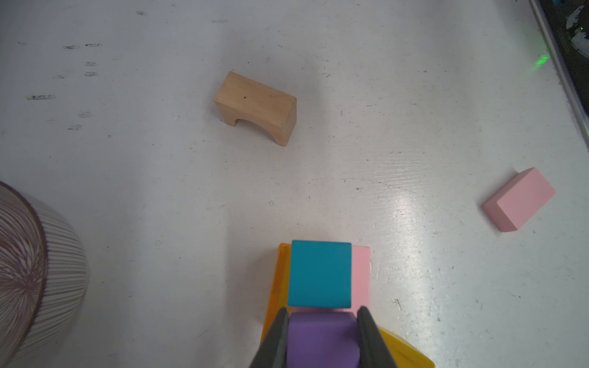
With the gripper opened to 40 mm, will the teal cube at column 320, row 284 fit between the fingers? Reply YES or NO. YES.
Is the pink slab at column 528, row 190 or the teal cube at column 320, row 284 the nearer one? The teal cube.
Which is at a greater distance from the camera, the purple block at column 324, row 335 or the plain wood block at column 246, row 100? The plain wood block.
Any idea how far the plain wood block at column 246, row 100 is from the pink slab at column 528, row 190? Roughly 26.0 cm.
